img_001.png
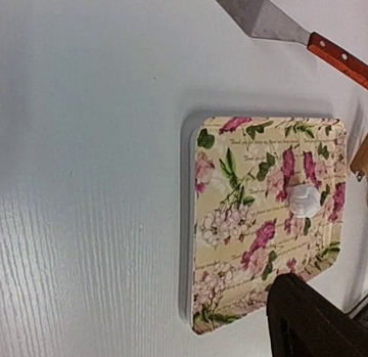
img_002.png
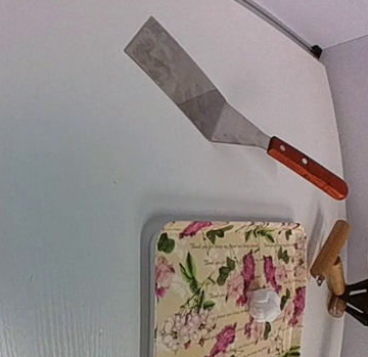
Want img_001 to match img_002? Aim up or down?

up

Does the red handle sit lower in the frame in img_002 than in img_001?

yes

